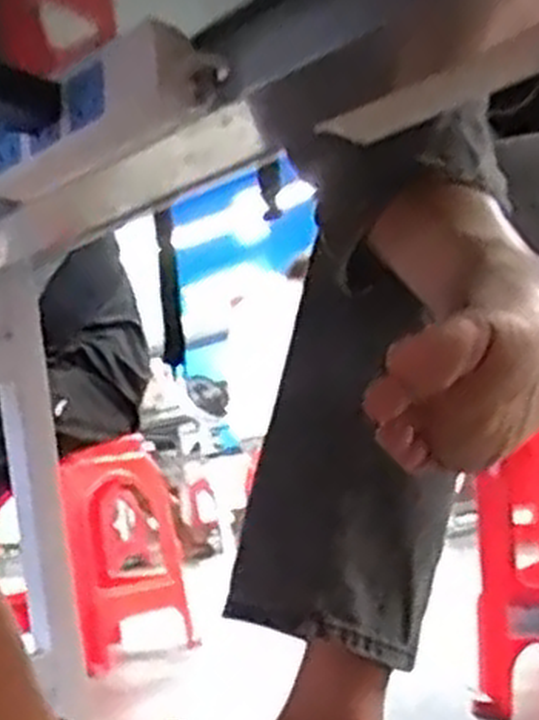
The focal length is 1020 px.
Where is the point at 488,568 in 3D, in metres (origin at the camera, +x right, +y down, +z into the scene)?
(0.251, 0.237, 1.143)

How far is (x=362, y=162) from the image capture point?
2.518 feet

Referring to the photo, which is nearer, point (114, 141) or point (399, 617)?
point (114, 141)

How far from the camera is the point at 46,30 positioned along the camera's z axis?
7.300 ft

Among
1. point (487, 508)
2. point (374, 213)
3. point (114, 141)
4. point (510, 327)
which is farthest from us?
point (487, 508)

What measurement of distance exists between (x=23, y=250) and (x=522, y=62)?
0.636 meters

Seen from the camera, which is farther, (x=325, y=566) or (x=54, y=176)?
(x=325, y=566)

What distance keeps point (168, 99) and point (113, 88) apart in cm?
4.7

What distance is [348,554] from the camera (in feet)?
2.498

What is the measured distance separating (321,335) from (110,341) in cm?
109.2

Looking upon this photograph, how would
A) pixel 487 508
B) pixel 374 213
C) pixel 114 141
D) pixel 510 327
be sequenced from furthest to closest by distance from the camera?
1. pixel 487 508
2. pixel 374 213
3. pixel 114 141
4. pixel 510 327

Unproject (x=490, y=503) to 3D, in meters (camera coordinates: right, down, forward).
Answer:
(0.262, 0.170, 1.194)

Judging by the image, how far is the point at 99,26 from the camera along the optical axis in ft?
6.986

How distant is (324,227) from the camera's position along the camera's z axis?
2.653 feet

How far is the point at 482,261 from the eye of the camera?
592 mm

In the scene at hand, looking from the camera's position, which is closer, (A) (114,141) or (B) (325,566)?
(A) (114,141)

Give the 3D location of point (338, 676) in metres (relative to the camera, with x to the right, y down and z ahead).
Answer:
(0.053, 0.245, 0.769)

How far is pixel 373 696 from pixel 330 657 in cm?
5.7

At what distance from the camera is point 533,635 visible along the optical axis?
41.56 inches

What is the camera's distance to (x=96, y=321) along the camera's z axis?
187.4cm

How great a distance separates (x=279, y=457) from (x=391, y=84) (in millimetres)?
291

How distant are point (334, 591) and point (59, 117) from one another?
382 millimetres

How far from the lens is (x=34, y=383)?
114.7 cm
